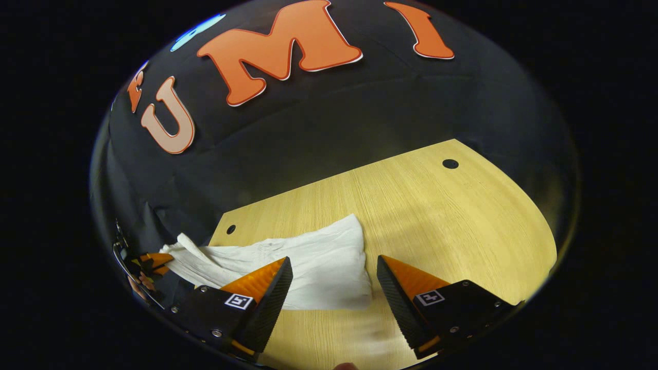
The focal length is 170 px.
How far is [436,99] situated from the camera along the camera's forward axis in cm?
36.8

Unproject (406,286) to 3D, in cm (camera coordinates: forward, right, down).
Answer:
(8.2, 5.2, 7.8)

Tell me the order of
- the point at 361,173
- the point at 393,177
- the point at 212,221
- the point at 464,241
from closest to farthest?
the point at 464,241, the point at 393,177, the point at 361,173, the point at 212,221

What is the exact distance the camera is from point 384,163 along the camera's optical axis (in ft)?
1.815

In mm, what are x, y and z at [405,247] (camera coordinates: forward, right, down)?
(292, 158, 145)

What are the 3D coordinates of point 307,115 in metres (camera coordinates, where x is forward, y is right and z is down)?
(0.402, -0.058, -0.212)

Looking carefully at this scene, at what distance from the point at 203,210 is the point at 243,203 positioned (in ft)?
0.873

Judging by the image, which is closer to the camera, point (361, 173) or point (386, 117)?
point (386, 117)

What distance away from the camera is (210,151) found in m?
0.437

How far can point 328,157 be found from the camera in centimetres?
52.2

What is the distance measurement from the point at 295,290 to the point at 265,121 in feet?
1.551

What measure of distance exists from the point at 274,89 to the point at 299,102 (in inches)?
3.11

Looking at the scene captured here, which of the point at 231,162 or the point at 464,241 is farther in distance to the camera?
the point at 231,162

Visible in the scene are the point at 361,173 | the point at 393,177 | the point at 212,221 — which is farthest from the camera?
the point at 212,221

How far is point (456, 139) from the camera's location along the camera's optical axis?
0.494 meters

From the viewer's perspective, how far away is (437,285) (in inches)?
2.92

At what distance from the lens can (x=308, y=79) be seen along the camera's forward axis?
12.83 inches

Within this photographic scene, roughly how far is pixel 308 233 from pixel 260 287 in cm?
31.7

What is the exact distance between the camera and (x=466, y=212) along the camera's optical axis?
11.15 inches

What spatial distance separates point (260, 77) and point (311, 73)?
0.414 ft

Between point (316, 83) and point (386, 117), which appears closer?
point (316, 83)

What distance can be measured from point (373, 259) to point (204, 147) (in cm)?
60.7

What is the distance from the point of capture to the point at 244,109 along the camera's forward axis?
0.360 meters
